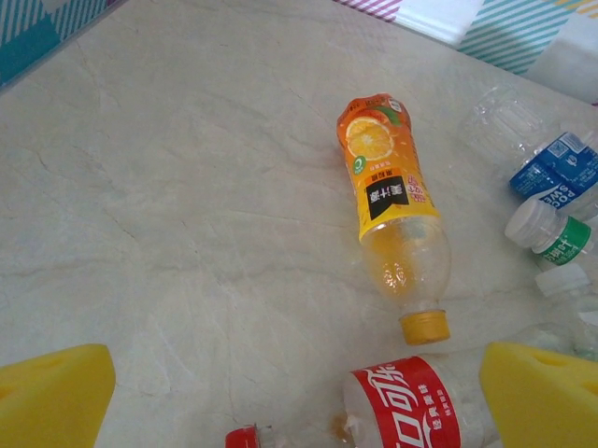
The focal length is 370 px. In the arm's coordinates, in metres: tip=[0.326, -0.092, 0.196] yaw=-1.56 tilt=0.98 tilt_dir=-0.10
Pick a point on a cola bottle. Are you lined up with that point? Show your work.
Cola bottle: pixel (412, 407)
Going straight down, the gripper lands at: (253, 407)
Error right in the image ≈ 0.083 m
Error up in the image ≈ -0.004 m
Image right, in the arm's axes = (cos(yaw), sin(yaw)) = (cos(-1.56), sin(-1.56)) = (0.011, -1.000)
Image up, in the arm's axes = (-sin(yaw), cos(yaw)) = (1.000, 0.011)
Move = error right × image right + error up × image up = 0.083 × (0.011, -1.000) + (-0.004) × (1.000, 0.011) = (-0.003, -0.083) m
New position = tip + move = (0.326, -0.092) + (-0.003, -0.083) = (0.323, -0.175) m
Length of the move = √((-0.003)² + (-0.083)²) = 0.083 m
Lined up (within 0.02 m)? 0.083 ≥ 0.02, so no
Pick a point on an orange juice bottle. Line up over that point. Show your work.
Orange juice bottle: pixel (392, 210)
Going straight down, the gripper lands at: (253, 407)
Error right in the image ≈ 0.089 m
Error up in the image ≈ 0.123 m
Image right, in the arm's axes = (cos(yaw), sin(yaw)) = (cos(-1.56), sin(-1.56)) = (0.011, -1.000)
Image up, in the arm's axes = (-sin(yaw), cos(yaw)) = (1.000, 0.011)
Move = error right × image right + error up × image up = 0.089 × (0.011, -1.000) + 0.123 × (1.000, 0.011) = (0.124, -0.088) m
New position = tip + move = (0.326, -0.092) + (0.124, -0.088) = (0.450, -0.180) m
Length of the move = √(0.124² + (-0.088)²) = 0.152 m
Already lined up (within 0.02 m)? 0.152 ≥ 0.02, so no
